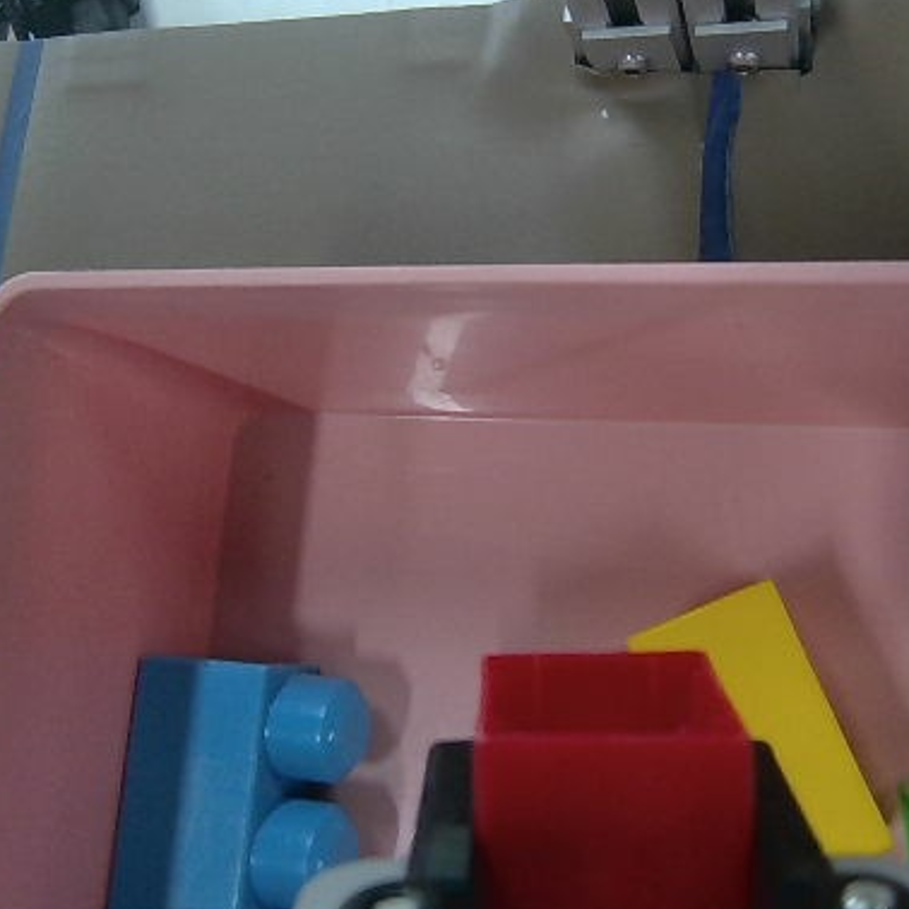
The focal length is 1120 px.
> How far is the yellow brick located at column 749, row 640 from where the picture was taken?
1: 20.7 inches
2: 14.5 inches
3: 10.2 inches
4: 7.2 inches
3
> To get my fingers lined up with the yellow brick located at column 749, row 640, which way and how far do I move sideways?
1: 1.6 inches to the right
2: 1.6 inches to the left
1
